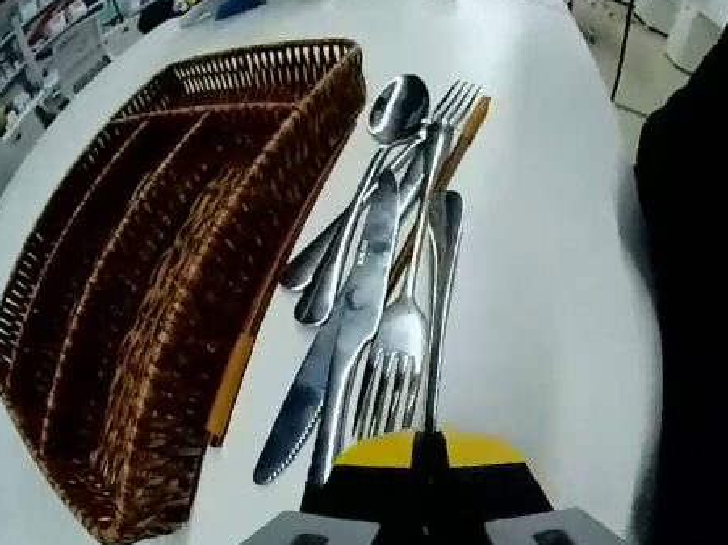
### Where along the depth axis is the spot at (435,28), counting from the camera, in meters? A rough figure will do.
0.34

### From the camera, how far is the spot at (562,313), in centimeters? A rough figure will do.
15

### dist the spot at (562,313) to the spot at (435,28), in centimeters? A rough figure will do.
38

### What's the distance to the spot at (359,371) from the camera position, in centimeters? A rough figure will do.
15

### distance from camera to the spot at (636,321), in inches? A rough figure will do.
6

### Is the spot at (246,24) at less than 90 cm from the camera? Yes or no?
yes

